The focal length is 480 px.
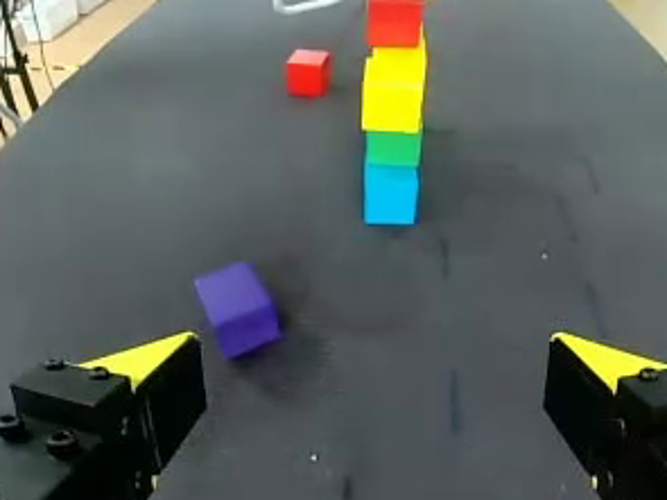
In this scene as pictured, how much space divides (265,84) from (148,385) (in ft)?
1.177

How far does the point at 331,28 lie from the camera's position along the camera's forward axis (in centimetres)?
47.9

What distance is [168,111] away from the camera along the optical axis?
1.234 feet

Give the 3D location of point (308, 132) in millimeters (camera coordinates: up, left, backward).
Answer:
(86, 19, -346)

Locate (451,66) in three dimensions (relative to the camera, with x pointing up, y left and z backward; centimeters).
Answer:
(17.0, -10.8, -41.2)

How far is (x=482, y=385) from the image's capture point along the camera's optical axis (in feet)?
0.680

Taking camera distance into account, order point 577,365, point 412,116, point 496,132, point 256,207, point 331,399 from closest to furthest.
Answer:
point 577,365 < point 331,399 < point 412,116 < point 256,207 < point 496,132

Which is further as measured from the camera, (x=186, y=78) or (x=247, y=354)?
(x=186, y=78)

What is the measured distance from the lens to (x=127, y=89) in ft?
1.339

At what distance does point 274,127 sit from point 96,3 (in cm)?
328.7

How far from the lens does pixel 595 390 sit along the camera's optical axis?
0.260ft

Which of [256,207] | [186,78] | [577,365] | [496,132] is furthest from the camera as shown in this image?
[186,78]

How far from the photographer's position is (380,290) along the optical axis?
0.815 feet

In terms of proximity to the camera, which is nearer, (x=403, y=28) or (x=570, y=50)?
(x=403, y=28)

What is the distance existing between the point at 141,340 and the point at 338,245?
0.397ft

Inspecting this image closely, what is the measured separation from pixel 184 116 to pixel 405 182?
20.8 centimetres

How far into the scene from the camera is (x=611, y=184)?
29.4 cm

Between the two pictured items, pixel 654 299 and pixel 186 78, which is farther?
pixel 186 78

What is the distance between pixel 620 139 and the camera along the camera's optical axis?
1.079 feet

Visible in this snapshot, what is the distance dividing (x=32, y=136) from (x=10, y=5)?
1.301 metres

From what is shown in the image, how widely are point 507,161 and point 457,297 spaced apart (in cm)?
12.7

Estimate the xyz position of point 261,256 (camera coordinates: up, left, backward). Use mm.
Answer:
(-4, 41, -267)

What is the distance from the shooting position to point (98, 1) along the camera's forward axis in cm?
273.3
